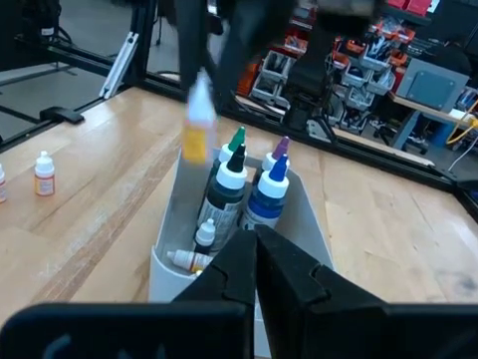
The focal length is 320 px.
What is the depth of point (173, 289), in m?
0.198
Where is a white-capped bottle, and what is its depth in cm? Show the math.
Location: (45, 169)
Endpoints: (44, 151), (44, 195)
Size in the image = 195 - 151 = 44 px
True size ~ 4.8 cm
Distance from the camera = focal length * true size / size in the image = 320 * 4.8 / 44 = 34.9 cm
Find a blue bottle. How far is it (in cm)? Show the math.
Location: (266, 202)
Endpoints: (257, 188), (284, 200)
Size in the image = sqrt((284 - 257)**2 + (200 - 188)**2) = 30 px
True size ~ 2.8 cm
Distance from the camera = focal length * true size / size in the image = 320 * 2.8 / 30 = 29.9 cm
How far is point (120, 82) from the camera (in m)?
0.635
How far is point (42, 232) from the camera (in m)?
0.301
